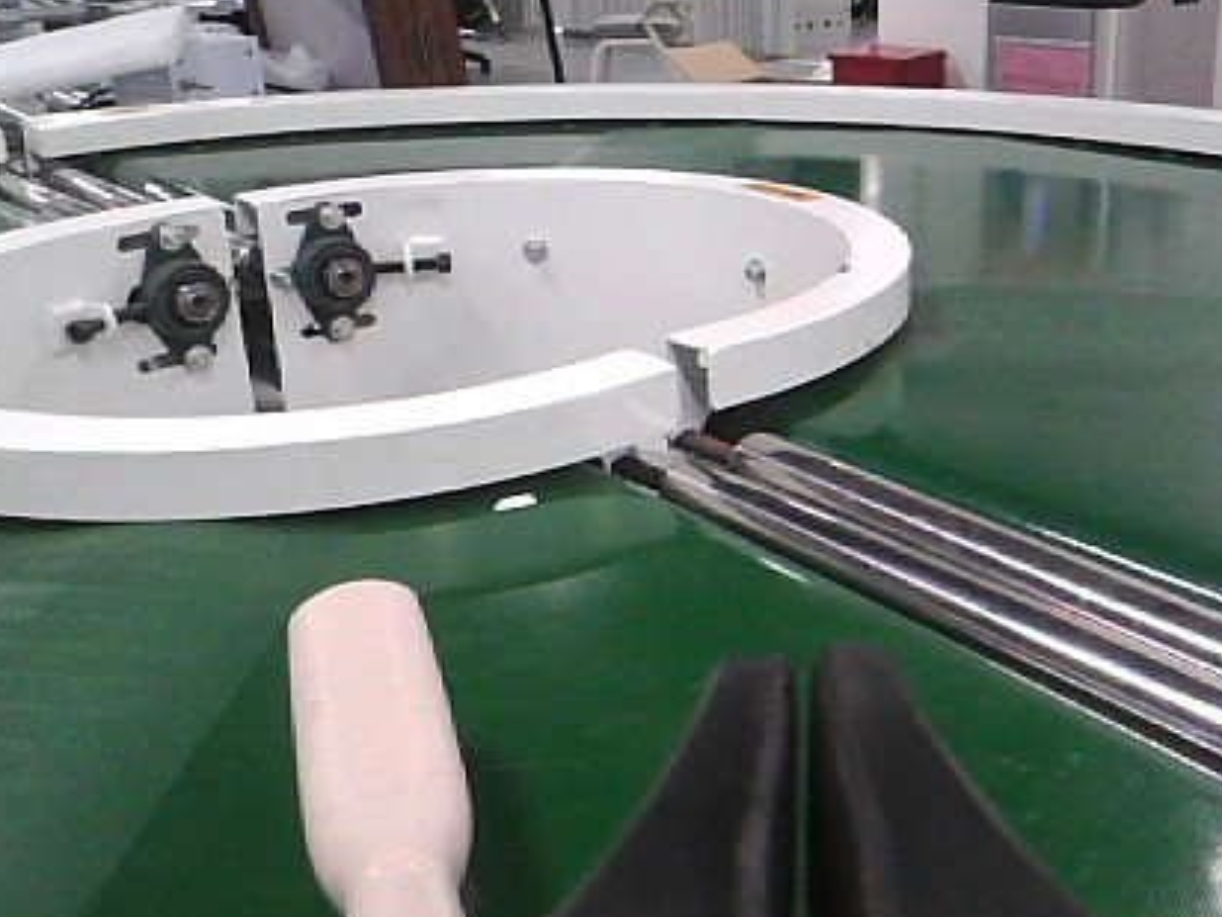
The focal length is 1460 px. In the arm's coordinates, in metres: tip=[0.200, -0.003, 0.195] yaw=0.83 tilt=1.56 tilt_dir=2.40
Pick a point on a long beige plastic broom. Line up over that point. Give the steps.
Long beige plastic broom: pixel (378, 722)
Where the gripper would land: (791, 759)
Offset right in the image ≈ -0.103 m
Offset up in the image ≈ 0.213 m
Image right, in the arm's axes = (cos(yaw), sin(yaw)) = (cos(0.83), sin(0.83)) = (0.675, 0.738)
Image up, in the arm's axes = (-sin(yaw), cos(yaw)) = (-0.738, 0.675)
Move = offset right × image right + offset up × image up = -0.103 × (0.675, 0.738) + 0.213 × (-0.738, 0.675) = (-0.227, 0.068) m
Target = tip + move = (0.200, -0.003) + (-0.227, 0.068) = (-0.027, 0.065) m
Length of the move = √((-0.227)² + 0.068²) = 0.237 m
Lined up before moving (within 0.02 m)? 0.237 ≥ 0.02, so no
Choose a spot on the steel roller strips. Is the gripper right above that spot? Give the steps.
Steel roller strips: pixel (1176, 651)
Where the gripper would land: (791, 759)
Offset right in the image ≈ 0.135 m
Offset up in the image ≈ 0.339 m
Image right, in the arm's axes = (cos(yaw), sin(yaw)) = (cos(0.83), sin(0.83)) = (0.675, 0.738)
Image up, in the arm's axes = (-sin(yaw), cos(yaw)) = (-0.738, 0.675)
Move = offset right × image right + offset up × image up = 0.135 × (0.675, 0.738) + 0.339 × (-0.738, 0.675) = (-0.159, 0.328) m
Target = tip + move = (0.200, -0.003) + (-0.159, 0.328) = (0.041, 0.325) m
Length of the move = √((-0.159)² + 0.328²) = 0.365 m
Lined up (within 0.02 m)? 0.365 ≥ 0.02, so no
